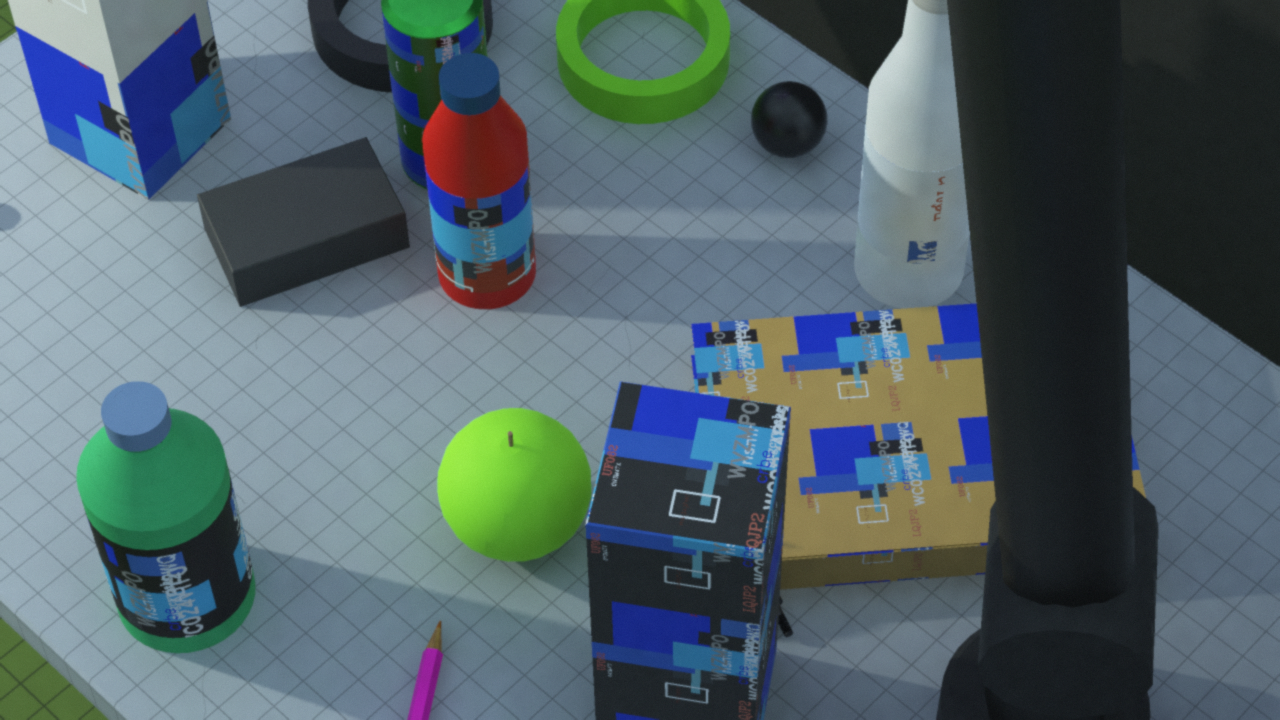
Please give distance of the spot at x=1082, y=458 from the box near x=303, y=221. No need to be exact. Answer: 0.5 m
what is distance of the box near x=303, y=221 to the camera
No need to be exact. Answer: 1.5 m
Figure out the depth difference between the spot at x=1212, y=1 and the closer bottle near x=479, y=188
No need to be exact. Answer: 0.2 m
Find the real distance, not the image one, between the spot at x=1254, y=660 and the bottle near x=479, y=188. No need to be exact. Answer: 0.5 m
